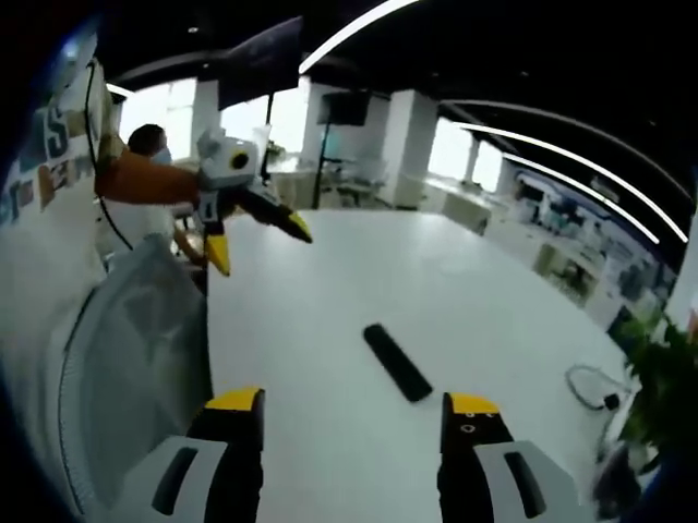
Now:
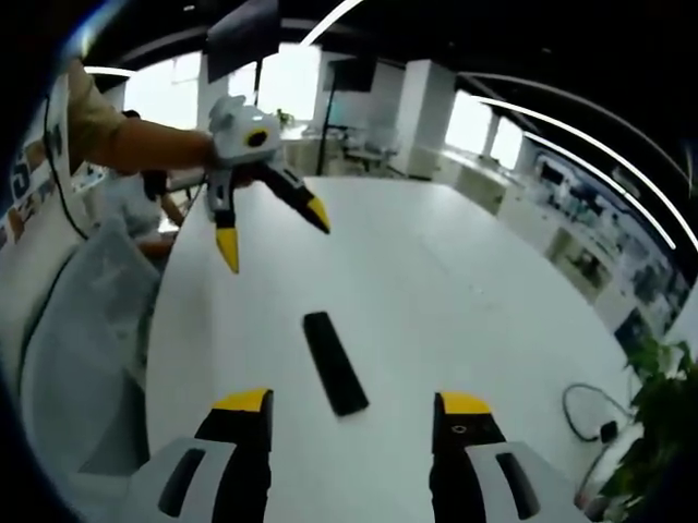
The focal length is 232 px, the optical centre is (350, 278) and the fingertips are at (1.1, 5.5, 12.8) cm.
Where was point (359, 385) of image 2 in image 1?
[421, 375]
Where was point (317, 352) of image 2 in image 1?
[382, 354]
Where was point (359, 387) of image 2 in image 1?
[421, 377]
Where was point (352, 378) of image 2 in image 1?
[416, 371]
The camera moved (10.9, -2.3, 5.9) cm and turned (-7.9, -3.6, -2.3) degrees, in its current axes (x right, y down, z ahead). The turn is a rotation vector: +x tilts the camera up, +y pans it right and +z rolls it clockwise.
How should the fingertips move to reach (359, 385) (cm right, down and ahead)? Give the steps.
Same point in image 1: (421, 375)
Lens distortion: too large to triangulate
Depth ≈ 25.4 cm
Right of the camera ≈ 1.1 cm
Down from the camera ≈ 12.6 cm
From the fingertips = (right, down, depth) - fingertips = (1.1, 12.6, 25.4) - (1.1, 5.5, 12.8) = (0.0, 7.1, 12.6) cm
Would the fingertips close on that exact spot? no
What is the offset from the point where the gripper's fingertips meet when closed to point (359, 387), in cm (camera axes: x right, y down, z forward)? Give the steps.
Same point in image 1: (421, 377)
Lens distortion: too large to triangulate
Depth ≈ 25.1 cm
Right of the camera ≈ 1.0 cm
Down from the camera ≈ 12.8 cm
From the fingertips = (right, down, depth) - fingertips = (1.0, 12.8, 25.1) - (1.1, 5.5, 12.8) = (-0.1, 7.3, 12.3) cm
Would the fingertips close on that exact spot? no
